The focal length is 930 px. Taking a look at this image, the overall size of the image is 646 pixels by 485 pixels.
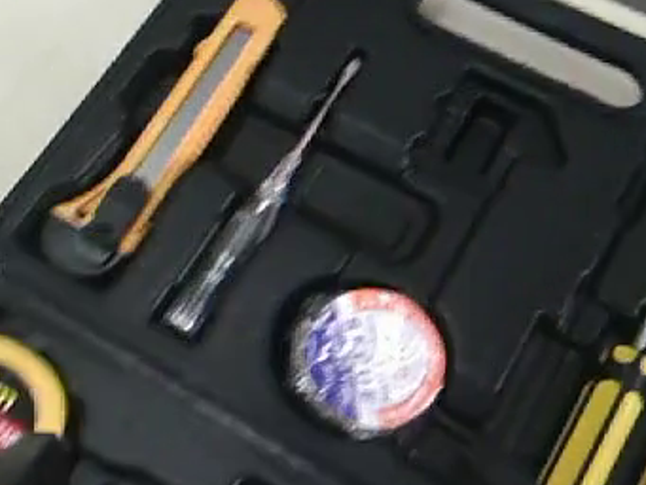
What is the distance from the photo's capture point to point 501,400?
317mm

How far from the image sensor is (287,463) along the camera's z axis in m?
0.296

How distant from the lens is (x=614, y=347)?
0.328 m

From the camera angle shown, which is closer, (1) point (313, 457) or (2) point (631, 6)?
(1) point (313, 457)

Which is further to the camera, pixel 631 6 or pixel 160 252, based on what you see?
pixel 631 6

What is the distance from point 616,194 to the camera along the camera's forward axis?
34.6 centimetres

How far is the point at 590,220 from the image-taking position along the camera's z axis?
34.0cm

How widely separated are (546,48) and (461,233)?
0.279 feet

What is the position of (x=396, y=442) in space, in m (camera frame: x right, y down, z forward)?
(0.024, 0.065, 0.303)

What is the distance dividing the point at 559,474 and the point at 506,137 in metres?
0.123

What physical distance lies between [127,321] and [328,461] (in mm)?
82

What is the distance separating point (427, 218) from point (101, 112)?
0.127 meters

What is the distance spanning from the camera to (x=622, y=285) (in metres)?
0.336

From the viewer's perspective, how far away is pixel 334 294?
318 millimetres

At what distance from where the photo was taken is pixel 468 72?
0.363 metres

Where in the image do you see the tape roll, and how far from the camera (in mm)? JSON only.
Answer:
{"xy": [368, 359], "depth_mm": 304}

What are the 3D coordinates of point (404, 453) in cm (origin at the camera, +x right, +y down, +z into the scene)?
(2.6, 6.8, 30.2)
